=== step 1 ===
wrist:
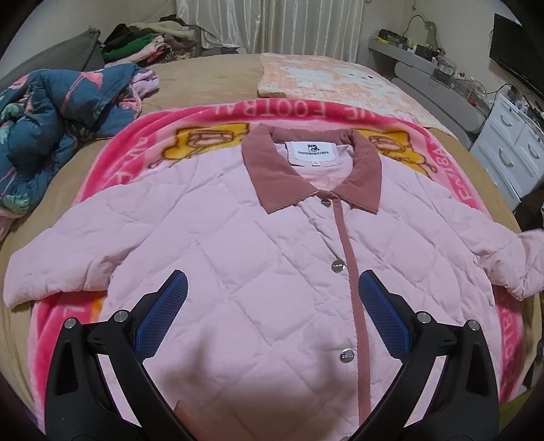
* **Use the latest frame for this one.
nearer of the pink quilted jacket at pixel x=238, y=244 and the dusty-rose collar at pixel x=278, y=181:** pink quilted jacket
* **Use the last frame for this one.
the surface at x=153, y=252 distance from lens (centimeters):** 21.7
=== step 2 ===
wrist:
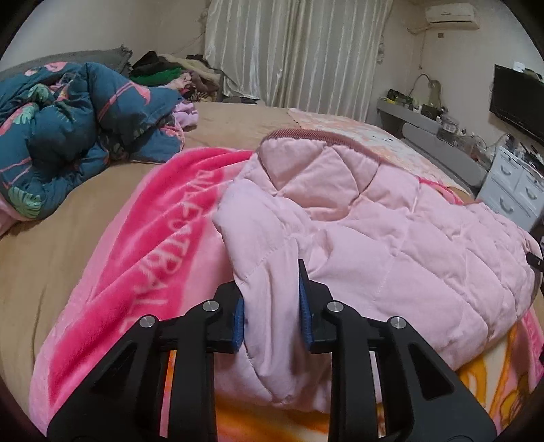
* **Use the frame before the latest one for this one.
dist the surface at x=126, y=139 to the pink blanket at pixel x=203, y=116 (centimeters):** 20.8
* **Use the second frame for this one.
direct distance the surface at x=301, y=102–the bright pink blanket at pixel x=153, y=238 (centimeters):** 253.3
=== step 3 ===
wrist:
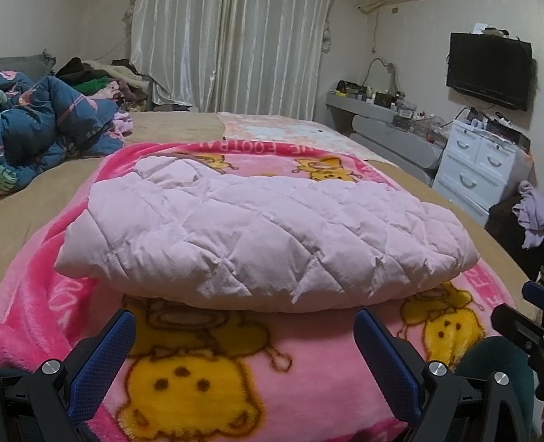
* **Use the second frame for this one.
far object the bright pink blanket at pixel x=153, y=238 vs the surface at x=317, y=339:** bright pink blanket at pixel x=153, y=238
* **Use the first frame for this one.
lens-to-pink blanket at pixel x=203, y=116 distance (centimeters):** 43.5
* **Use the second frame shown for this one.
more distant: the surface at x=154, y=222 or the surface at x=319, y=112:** surface at x=319, y=112
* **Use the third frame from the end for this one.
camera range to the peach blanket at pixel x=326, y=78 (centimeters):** 75.8
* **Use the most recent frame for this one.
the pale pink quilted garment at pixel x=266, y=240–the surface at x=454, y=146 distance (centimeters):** 178.0
